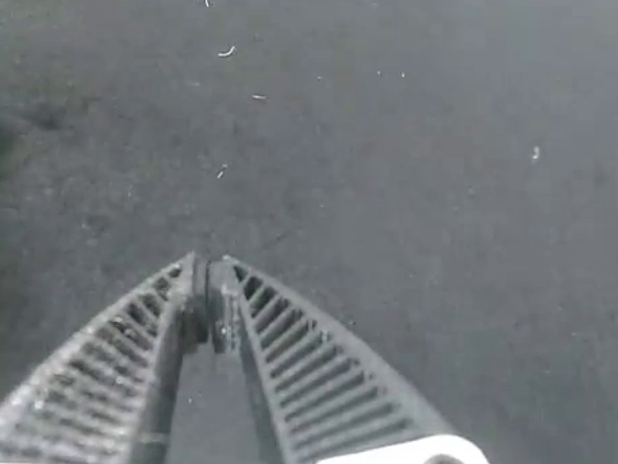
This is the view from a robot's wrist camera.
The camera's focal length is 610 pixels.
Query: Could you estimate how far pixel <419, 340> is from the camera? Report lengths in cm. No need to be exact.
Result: Approx. 21 cm.
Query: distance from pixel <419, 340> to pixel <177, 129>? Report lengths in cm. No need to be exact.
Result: Approx. 12 cm.
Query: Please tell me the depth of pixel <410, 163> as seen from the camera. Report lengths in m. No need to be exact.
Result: Approx. 0.25 m.
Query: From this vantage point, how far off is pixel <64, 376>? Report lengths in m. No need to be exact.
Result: Approx. 0.09 m.
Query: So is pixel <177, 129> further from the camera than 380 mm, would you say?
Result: No.
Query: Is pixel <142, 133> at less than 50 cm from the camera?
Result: Yes.
